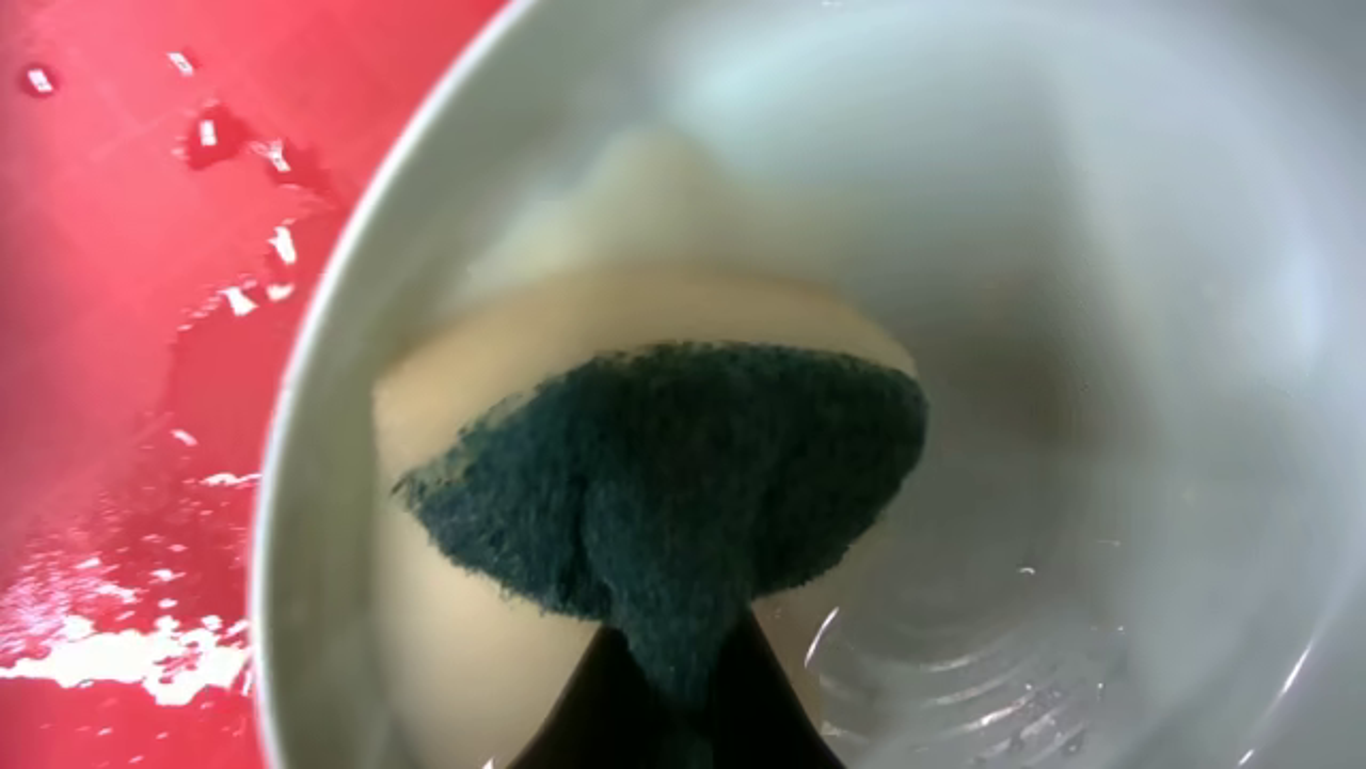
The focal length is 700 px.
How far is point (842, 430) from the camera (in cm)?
8.0
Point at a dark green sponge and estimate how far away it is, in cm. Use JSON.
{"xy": [671, 483], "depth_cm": 7.4}
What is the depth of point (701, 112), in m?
0.083
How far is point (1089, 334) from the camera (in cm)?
10.1
